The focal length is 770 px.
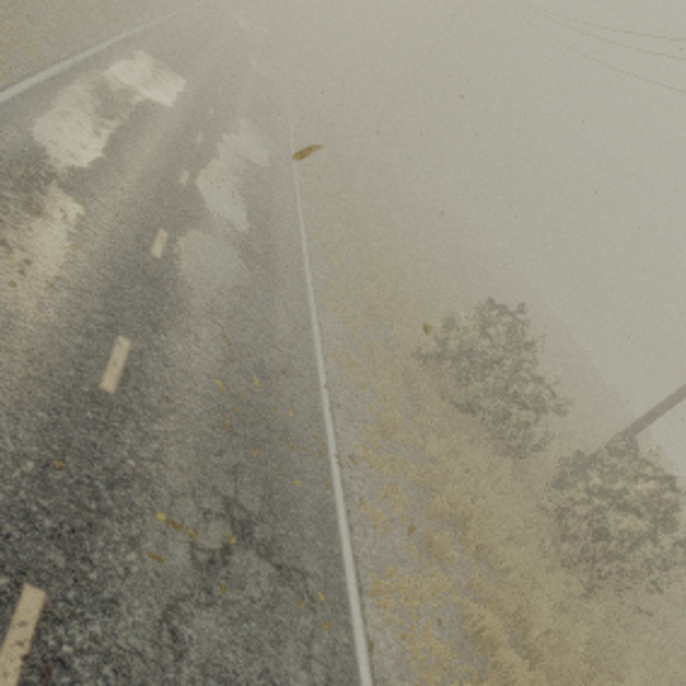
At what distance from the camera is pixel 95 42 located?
26.0 m

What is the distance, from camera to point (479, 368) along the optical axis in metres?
18.6

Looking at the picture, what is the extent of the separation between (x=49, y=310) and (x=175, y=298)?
10.0 feet

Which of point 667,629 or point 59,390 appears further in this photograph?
point 667,629

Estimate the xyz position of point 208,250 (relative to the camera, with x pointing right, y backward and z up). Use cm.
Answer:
(-265, -1595, 172)

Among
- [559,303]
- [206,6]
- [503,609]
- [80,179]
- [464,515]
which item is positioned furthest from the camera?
[559,303]

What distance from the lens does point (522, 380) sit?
18495mm

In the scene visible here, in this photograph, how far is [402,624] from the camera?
9498 mm

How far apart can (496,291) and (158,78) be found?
19.8 meters

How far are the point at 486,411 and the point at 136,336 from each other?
10.2m

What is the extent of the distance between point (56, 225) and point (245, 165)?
13048 mm

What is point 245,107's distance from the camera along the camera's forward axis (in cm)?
3376

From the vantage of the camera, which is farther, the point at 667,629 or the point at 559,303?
the point at 559,303

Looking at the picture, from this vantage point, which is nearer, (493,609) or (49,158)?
(493,609)

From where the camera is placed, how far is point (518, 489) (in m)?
16.6

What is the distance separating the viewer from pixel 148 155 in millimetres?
18602

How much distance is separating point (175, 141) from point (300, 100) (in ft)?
111

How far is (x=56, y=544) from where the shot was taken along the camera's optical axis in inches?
259

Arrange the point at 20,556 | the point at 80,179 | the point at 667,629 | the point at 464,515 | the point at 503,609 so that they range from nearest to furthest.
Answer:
the point at 20,556 → the point at 503,609 → the point at 464,515 → the point at 80,179 → the point at 667,629

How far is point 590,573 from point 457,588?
205 inches

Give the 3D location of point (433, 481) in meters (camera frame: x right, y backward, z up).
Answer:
(1.68, -13.94, -2.59)

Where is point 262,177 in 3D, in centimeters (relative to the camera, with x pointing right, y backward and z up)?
(-246, -2507, 486)
